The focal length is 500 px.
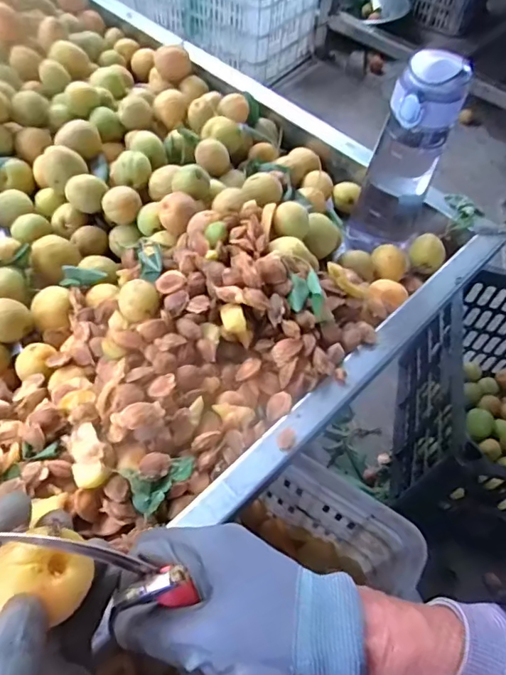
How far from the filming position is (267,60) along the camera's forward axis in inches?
60.58

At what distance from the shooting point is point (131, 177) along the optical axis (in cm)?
52.5

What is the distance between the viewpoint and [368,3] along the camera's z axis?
1.970 metres

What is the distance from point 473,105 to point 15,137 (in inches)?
61.47

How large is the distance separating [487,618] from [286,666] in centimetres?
10.9

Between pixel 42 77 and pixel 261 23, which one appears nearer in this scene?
pixel 42 77

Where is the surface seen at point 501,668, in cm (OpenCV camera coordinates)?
(11.9, 15.8, 24.0)

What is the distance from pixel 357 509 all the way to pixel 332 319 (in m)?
0.246

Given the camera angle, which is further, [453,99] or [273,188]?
[273,188]

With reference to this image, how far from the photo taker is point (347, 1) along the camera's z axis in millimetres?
2058

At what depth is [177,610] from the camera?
243 millimetres

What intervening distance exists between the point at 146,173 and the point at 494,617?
0.477 meters

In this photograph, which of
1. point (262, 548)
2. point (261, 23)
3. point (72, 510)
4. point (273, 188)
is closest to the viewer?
point (262, 548)

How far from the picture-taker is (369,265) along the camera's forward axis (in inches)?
20.52

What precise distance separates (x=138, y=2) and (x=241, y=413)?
5.542 ft

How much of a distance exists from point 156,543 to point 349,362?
0.228 m

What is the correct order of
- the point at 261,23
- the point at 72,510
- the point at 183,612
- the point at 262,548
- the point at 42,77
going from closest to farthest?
the point at 183,612 → the point at 262,548 → the point at 72,510 → the point at 42,77 → the point at 261,23

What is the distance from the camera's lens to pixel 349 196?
0.582m

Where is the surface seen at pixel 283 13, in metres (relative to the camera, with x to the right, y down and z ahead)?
(0.089, -0.952, 1.473)

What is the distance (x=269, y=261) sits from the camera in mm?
417

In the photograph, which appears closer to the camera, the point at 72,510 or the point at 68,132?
the point at 72,510

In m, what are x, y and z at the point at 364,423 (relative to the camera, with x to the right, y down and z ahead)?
(0.206, 0.159, 0.930)

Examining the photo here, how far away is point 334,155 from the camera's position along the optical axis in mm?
617
